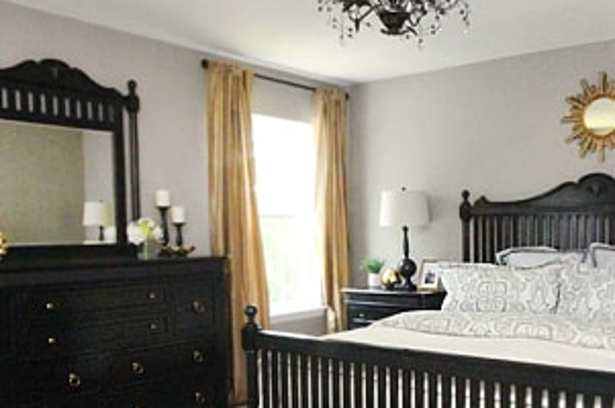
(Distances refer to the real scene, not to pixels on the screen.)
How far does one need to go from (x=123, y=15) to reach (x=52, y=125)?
774 mm

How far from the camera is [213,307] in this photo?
4523 mm

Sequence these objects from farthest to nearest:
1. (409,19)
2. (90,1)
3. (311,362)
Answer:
(90,1) → (311,362) → (409,19)

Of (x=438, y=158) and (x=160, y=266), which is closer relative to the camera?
(x=160, y=266)

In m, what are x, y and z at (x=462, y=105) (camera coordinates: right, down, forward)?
(1.21, -0.76, 5.20)

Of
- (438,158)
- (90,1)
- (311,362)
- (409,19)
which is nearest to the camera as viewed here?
(409,19)

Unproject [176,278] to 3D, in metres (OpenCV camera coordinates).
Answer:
(-0.76, 0.47, 4.35)

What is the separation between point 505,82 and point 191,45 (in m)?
2.21

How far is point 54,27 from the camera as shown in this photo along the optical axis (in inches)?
174

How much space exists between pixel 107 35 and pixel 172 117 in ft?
2.00

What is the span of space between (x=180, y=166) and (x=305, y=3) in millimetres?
1516

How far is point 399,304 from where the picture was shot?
15.8ft

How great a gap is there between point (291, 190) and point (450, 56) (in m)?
1.67

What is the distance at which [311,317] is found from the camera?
18.5ft

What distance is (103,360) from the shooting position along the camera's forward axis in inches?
158

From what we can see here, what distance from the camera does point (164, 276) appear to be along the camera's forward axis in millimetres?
4283

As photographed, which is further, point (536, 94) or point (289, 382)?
point (536, 94)

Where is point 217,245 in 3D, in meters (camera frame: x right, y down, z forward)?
(-0.60, 0.31, 5.04)

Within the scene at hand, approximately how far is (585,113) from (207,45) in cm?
263

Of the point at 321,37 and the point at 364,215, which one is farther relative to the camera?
the point at 364,215

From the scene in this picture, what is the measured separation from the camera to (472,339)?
3285 mm

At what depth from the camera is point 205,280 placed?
14.8 ft

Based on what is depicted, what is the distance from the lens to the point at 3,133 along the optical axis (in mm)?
4192
